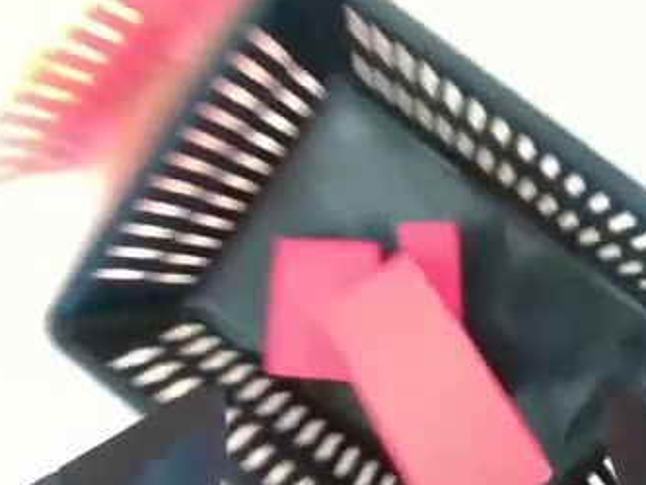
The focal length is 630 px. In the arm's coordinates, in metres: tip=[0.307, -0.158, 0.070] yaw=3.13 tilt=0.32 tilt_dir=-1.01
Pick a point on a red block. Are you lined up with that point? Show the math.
Red block: at (450, 427)
Going straight down, the gripper lands at: (435, 374)
Gap right in the image ≈ 0.003 m
Gap up in the image ≈ -0.012 m
Image right, in the arm's axes = (cos(yaw), sin(yaw)) = (cos(3.13), sin(3.13)) = (-1.000, 0.012)
Image up, in the arm's axes = (-sin(yaw), cos(yaw)) = (-0.012, -1.000)
Move = gap right × image right + gap up × image up = 0.003 × (-1.000, 0.012) + (-0.012) × (-0.012, -1.000) = (-0.003, 0.012) m
Goal = tip + move = (0.307, -0.158) + (-0.003, 0.012) = (0.304, -0.146) m
Distance to move = √((-0.003)² + 0.012²) = 0.012 m
Lined up (within 0.02 m)? 0.012 < 0.02, so yes
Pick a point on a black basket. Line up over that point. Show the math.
Black basket: at (343, 127)
Going straight down, the gripper lands at: (435, 374)
Gap right in the image ≈ -0.031 m
Gap up in the image ≈ 0.066 m
Image right, in the arm's axes = (cos(yaw), sin(yaw)) = (cos(3.13), sin(3.13)) = (-1.000, 0.012)
Image up, in the arm's axes = (-sin(yaw), cos(yaw)) = (-0.012, -1.000)
Move = gap right × image right + gap up × image up = -0.031 × (-1.000, 0.012) + 0.066 × (-0.012, -1.000) = (0.030, -0.066) m
Goal = tip + move = (0.307, -0.158) + (0.030, -0.066) = (0.337, -0.224) m
Distance to move = √(0.030² + (-0.066)²) = 0.072 m
Lined up before moving (within 0.02 m)? 0.072 ≥ 0.02, so no
